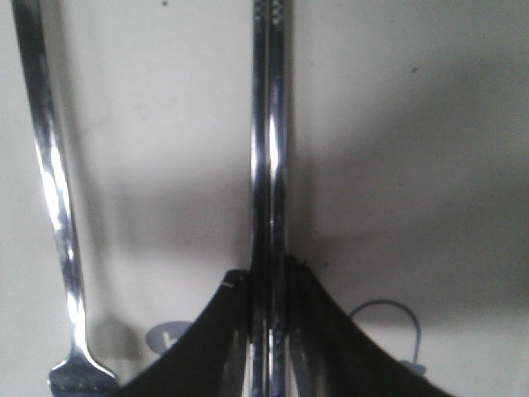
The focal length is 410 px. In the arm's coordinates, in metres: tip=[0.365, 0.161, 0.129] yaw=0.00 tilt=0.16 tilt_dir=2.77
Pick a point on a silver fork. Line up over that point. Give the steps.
Silver fork: at (78, 376)
Going straight down, the gripper lands at: (273, 294)
Error right in the picture ~ -0.061 m
Error up in the picture ~ -0.027 m
Picture right, in the arm's axes = (cos(yaw), sin(yaw)) = (cos(0.00), sin(0.00)) = (1.000, 0.000)
Picture up, in the arm's axes = (-sin(yaw), cos(yaw)) = (0.000, 1.000)
Move = error right * picture right + error up * picture up = -0.061 * (1.000, 0.000) + (-0.027) * (0.000, 1.000) = (-0.061, -0.027) m
Goal = tip + move = (0.365, 0.161) + (-0.061, -0.027) = (0.304, 0.134) m
Length of the move = sqrt((-0.061)**2 + (-0.027)**2) = 0.067 m
Lined up already (within 0.02 m)? 0.067 >= 0.02, so no
